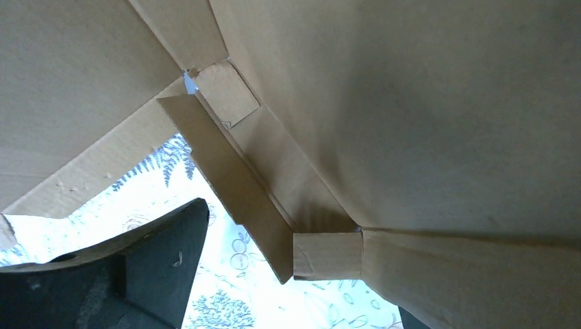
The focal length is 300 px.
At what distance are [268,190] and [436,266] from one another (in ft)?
0.39

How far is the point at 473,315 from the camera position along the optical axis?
2.72 inches

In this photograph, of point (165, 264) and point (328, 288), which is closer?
point (165, 264)

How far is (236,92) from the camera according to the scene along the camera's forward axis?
17.4cm

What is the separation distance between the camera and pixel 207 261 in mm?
197

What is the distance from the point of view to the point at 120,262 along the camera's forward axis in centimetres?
7.5

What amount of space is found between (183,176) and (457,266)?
17.0 centimetres

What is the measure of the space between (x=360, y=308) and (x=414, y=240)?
0.09 metres

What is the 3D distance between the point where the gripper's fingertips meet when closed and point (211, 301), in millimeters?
101

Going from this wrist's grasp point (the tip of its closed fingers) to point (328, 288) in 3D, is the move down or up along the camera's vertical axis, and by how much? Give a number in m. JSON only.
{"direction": "down", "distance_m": 0.054}

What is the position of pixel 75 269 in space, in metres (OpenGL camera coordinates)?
(-0.047, -0.022, -0.062)

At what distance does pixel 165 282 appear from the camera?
3.98 inches

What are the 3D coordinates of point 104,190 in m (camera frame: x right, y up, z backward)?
(-0.140, -0.017, -0.217)

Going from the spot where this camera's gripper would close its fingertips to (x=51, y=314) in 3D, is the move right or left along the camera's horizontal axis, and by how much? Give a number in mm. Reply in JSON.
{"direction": "left", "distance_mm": 46}

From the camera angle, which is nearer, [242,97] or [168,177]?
[242,97]

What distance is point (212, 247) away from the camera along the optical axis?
0.641 ft

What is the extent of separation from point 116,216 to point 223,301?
0.327 feet

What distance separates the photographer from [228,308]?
19.4 cm

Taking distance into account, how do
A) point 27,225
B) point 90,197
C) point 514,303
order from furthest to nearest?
point 27,225 > point 90,197 > point 514,303

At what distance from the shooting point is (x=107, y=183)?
0.700ft

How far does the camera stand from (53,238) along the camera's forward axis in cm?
23.0

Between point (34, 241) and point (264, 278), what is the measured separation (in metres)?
0.20

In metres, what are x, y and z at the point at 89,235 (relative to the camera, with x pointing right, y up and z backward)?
(-0.154, -0.051, -0.221)

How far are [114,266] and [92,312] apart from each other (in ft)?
0.04

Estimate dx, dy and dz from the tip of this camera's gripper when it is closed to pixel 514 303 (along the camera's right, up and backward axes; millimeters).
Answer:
(43, -8, 93)

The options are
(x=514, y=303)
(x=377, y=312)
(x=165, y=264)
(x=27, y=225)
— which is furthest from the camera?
(x=27, y=225)

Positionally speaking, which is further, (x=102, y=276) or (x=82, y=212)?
(x=82, y=212)
